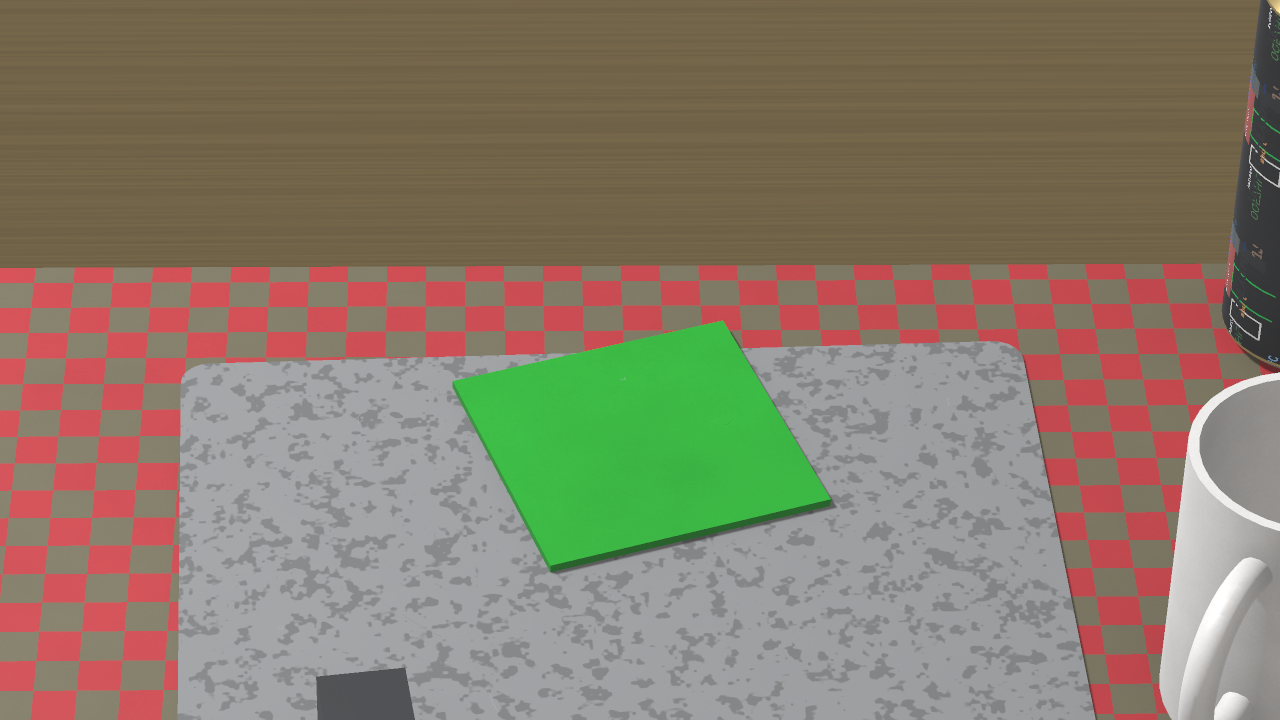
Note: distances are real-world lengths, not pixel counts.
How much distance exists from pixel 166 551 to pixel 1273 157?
0.350m

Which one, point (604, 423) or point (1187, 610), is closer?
point (1187, 610)

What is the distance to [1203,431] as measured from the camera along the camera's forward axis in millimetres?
1327

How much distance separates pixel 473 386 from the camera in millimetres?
1464

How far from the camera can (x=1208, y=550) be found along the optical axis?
131.4 centimetres

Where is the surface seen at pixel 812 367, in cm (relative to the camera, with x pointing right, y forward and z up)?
(5.3, 147.8, -0.2)

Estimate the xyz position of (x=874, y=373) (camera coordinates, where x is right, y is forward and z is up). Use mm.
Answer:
(72, 1477, -4)

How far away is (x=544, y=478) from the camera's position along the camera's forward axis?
143.2 cm

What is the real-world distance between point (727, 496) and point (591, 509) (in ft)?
0.135

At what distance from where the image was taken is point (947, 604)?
1.397m

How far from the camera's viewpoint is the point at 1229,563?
1.308m

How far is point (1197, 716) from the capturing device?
4.245 ft

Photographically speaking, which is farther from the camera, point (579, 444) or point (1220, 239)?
point (1220, 239)

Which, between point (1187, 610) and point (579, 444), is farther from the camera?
point (579, 444)

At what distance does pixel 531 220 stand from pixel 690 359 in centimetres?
49.3

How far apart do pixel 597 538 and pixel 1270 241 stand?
0.226m

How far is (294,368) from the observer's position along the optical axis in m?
1.473
